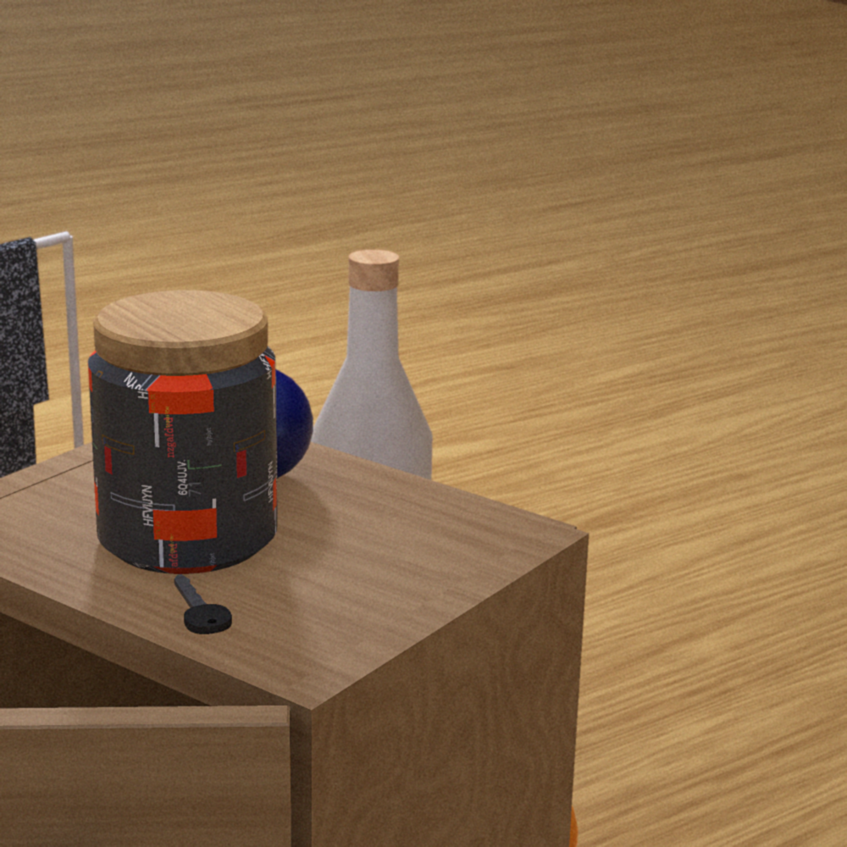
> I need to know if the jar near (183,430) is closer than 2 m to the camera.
Yep.
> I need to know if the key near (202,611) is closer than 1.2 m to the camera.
Yep.
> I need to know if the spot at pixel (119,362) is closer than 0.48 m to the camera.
Nope.
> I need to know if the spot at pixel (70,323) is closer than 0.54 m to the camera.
Nope.
